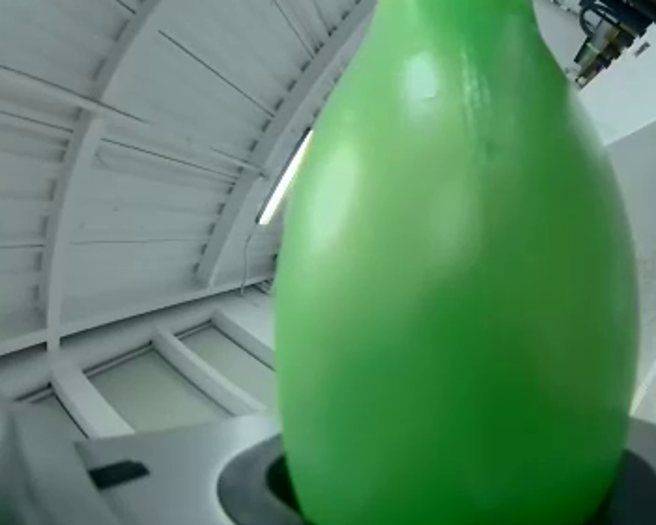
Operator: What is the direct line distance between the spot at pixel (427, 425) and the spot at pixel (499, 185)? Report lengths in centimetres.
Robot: Approx. 5 cm
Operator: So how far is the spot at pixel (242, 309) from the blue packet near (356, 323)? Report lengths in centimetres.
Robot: Blue packet not visible
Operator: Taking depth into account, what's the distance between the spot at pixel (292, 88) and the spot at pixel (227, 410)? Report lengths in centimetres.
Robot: Approx. 325 cm
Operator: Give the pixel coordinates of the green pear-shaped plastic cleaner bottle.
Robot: (460, 225)
